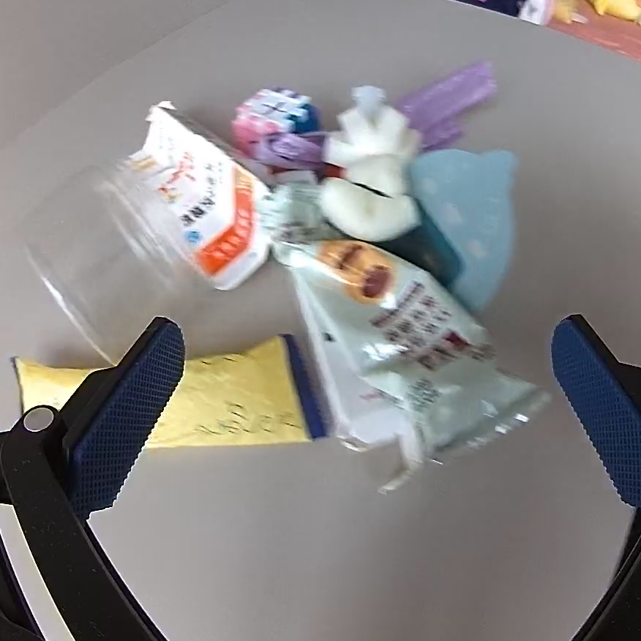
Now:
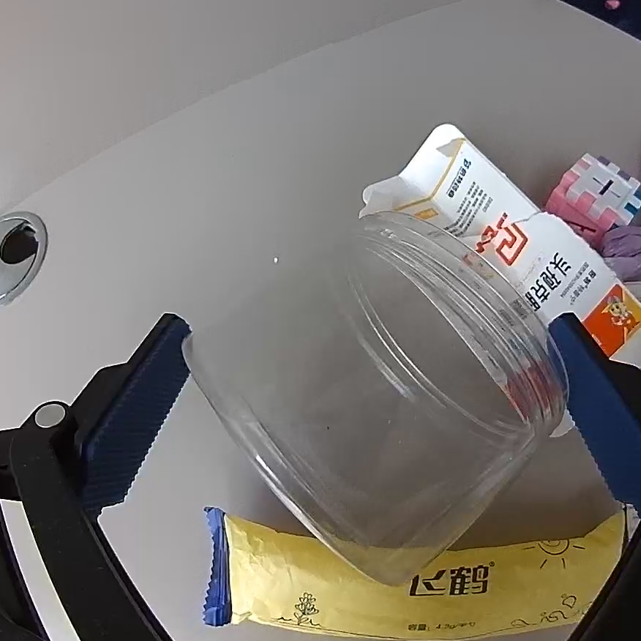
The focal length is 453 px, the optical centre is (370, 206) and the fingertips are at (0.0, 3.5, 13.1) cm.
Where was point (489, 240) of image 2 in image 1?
[181, 169]
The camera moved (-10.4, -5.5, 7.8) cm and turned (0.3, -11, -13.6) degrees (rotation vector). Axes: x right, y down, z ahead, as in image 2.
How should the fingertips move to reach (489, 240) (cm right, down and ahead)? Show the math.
In image 1: (181, 169)
Lens distortion: too large to triangulate
Depth: about 18.6 cm
Right of the camera = (x - centre x) * depth / focal length = (489 - 370) * 18.6 / 453 = 4.9 cm
Down from the camera = (y - centre y) * depth / focal length = (240 - 206) * 18.6 / 453 = 1.4 cm
Offset = (right, down, depth) - fingertips = (4.9, 1.4, 18.6) - (0.0, 3.5, 13.1) = (4.9, -2.1, 5.5) cm
Would closing now pinch that exact spot? no
